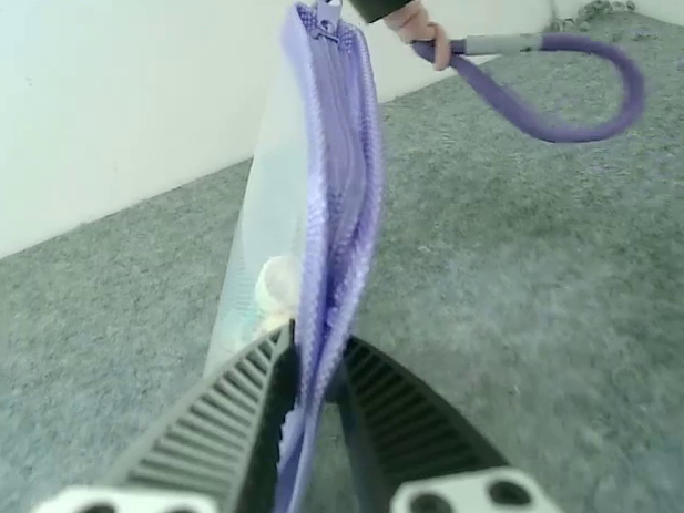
[request] How far off is the spot at column 54, row 142 from whoever took this picture?
[reply] 41.4 centimetres
[request] How far is it from the spot at column 14, row 205 over to the spot at column 60, row 362?
[reply] 16.9 centimetres
[request] Next: the spot at column 60, row 362 or the spot at column 14, row 205, which is closer to the camera?
[reply] the spot at column 60, row 362
[request] How far away does the spot at column 180, row 30 sit from the point where this was shot?
[reply] 42.2 centimetres
[request] Which one's nearer, the spot at column 497, row 475 or the spot at column 666, row 197?
[reply] the spot at column 497, row 475
[request] What's the range from the camera to the spot at column 34, row 181?
[reply] 41.9 centimetres
[request] If you measured straight from the spot at column 34, row 181 to the spot at column 666, row 197 with a ruler, what would you get?
[reply] 50.0 centimetres
